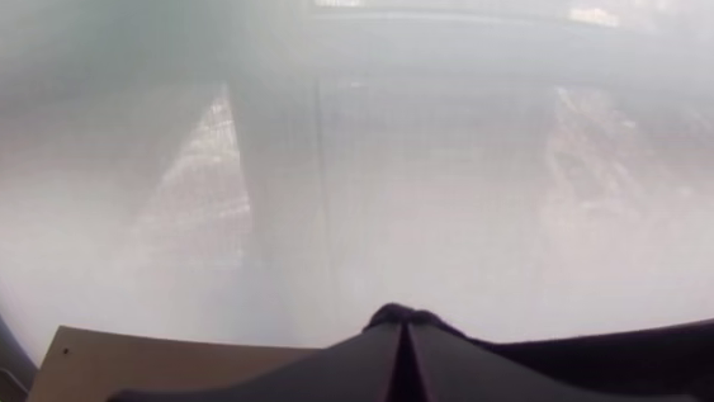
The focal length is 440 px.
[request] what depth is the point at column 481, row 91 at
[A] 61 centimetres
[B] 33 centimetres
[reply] B
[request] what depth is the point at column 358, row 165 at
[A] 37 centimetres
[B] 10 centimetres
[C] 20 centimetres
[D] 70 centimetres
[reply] A
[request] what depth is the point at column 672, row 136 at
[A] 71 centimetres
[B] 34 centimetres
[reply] B
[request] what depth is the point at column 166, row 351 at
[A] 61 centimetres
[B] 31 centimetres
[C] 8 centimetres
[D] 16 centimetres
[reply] B
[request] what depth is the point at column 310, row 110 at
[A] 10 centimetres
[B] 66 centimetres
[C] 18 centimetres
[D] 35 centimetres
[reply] D
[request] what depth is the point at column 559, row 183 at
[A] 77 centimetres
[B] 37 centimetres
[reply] B
